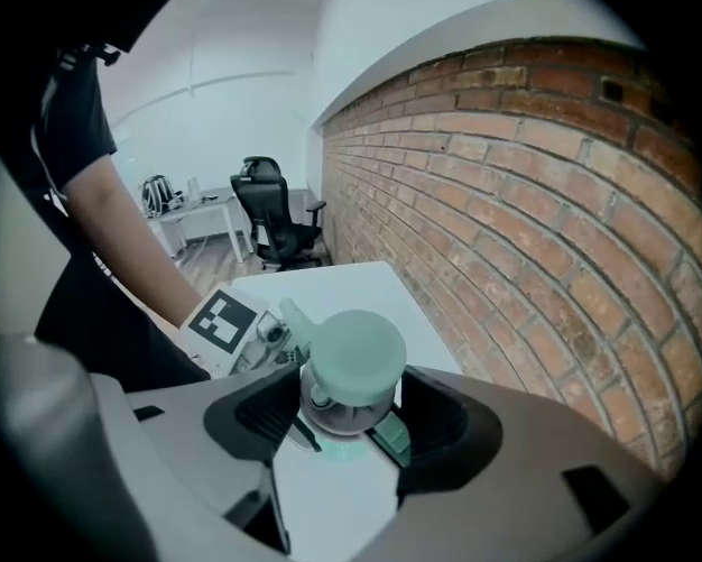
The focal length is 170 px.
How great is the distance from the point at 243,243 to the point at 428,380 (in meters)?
2.669

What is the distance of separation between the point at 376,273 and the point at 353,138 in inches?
34.25

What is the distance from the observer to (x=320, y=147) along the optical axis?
5.869 ft

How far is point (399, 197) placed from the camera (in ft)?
1.845

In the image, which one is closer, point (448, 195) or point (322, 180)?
point (448, 195)

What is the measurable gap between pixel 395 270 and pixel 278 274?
17.40 inches

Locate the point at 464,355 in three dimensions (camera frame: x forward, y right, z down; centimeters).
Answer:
(36.2, 28.9, 18.5)

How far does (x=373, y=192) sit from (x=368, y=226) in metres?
0.171

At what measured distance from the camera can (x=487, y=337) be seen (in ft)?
0.997

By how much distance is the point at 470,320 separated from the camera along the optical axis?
347 millimetres

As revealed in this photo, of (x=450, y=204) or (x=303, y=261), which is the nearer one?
(x=450, y=204)

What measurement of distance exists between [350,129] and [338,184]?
464 millimetres

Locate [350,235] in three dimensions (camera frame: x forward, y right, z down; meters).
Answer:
(1.141, -0.004, -0.315)

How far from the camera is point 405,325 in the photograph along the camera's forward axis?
1.539 ft

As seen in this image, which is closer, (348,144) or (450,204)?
(450,204)

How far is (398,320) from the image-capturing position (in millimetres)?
484

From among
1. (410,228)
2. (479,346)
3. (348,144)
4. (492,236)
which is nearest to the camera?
(492,236)

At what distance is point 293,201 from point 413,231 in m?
1.919

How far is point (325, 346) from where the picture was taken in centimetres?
6.5

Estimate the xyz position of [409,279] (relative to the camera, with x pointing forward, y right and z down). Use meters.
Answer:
(0.570, 0.204, -0.004)

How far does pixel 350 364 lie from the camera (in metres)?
0.063

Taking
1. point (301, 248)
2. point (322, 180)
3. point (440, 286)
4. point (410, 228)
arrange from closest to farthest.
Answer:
point (440, 286), point (410, 228), point (301, 248), point (322, 180)

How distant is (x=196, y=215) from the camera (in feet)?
6.238
